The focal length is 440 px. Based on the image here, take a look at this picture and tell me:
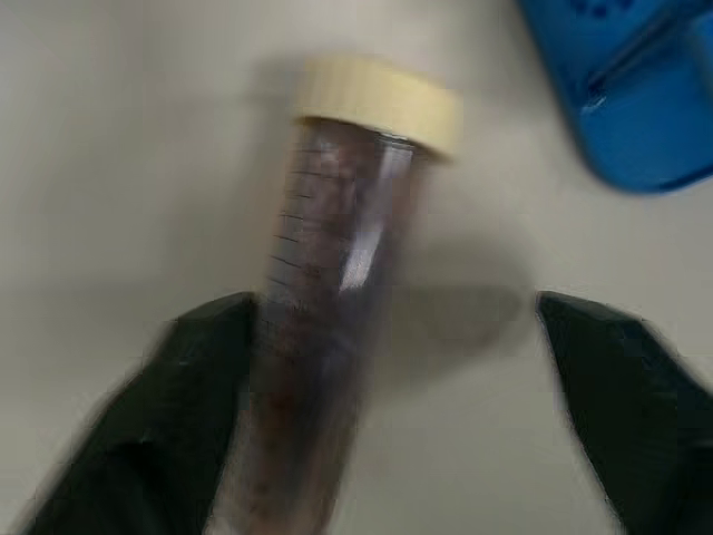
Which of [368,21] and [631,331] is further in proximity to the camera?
[368,21]

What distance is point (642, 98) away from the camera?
0.318 feet

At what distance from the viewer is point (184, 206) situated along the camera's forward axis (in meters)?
0.107

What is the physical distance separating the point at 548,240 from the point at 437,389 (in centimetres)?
4.4

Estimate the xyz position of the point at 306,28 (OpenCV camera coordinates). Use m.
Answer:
(-0.012, -0.057, 0.104)

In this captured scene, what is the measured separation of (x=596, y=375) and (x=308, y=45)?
0.093 metres

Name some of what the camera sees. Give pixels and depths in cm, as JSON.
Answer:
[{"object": "dark maroon test tube", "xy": [324, 290], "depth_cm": 8.3}]

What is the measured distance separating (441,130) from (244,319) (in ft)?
0.177

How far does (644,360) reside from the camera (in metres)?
0.068

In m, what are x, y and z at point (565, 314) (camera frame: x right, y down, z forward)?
(0.042, 0.009, 0.089)

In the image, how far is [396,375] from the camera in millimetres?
107

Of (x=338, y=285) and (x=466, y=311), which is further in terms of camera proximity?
(x=466, y=311)

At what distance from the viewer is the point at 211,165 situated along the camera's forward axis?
0.106 metres

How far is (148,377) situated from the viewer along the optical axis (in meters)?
0.066

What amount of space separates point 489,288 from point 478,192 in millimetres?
23

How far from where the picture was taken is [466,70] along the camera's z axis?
0.335ft

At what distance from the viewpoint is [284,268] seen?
86mm
